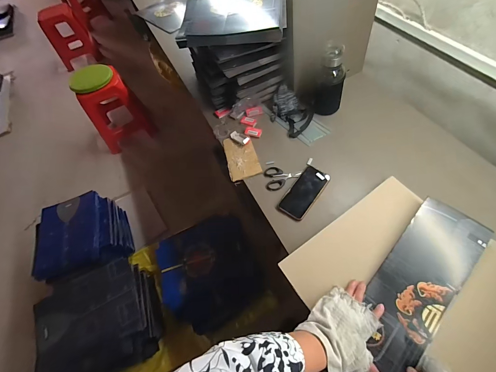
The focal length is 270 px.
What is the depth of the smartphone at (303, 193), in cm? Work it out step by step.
Opposite edges: (319, 170), (287, 216)
Real size across the line of sight ≈ 15.4 cm
Apparent size = √((319 − 287)² + (216 − 170)²) = 56 px
Depth = focal length × real size ÷ apparent size = 270 × 15.4 ÷ 56 = 74.2 cm
